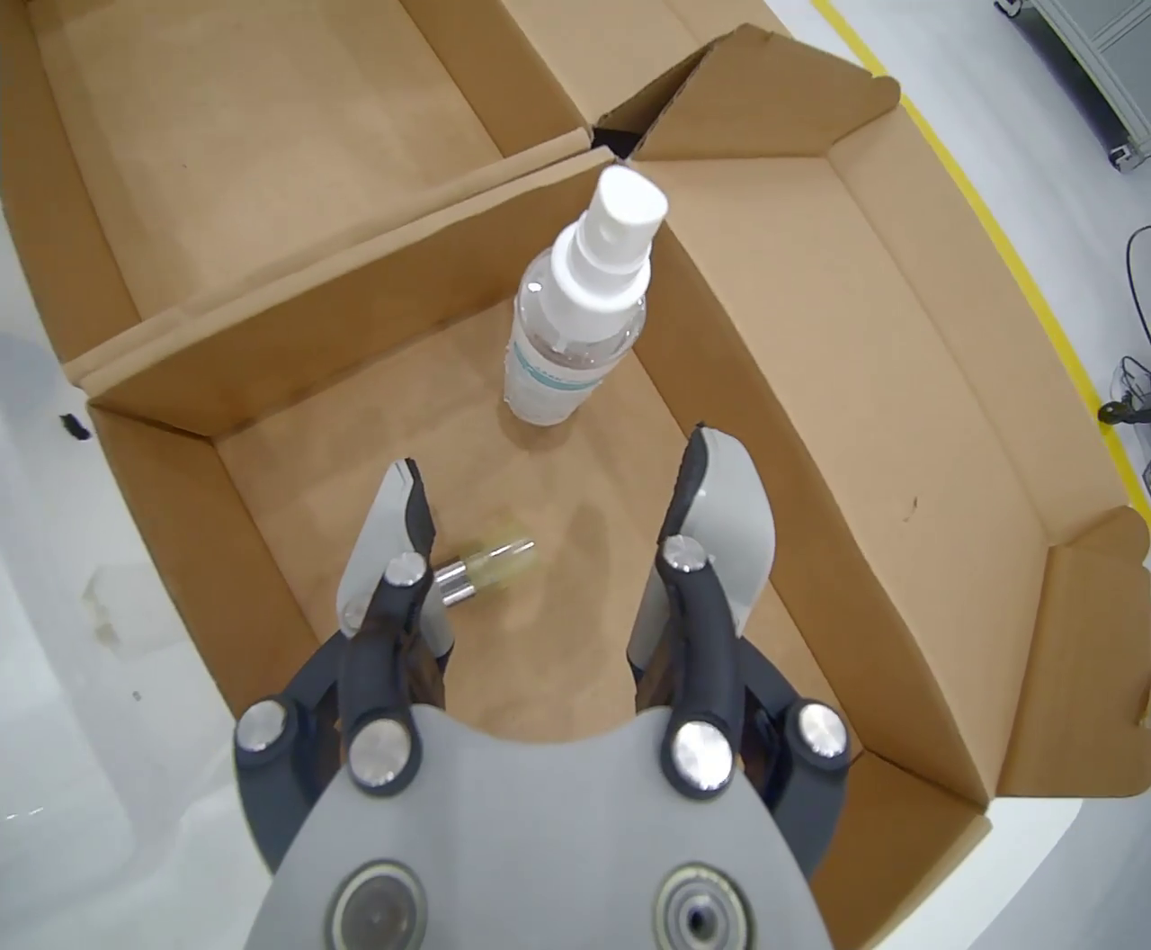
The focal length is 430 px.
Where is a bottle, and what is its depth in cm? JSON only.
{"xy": [581, 305], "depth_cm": 10.8}
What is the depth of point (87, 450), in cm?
18.9
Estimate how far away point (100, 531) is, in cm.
18.5
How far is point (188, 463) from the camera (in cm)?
16.9
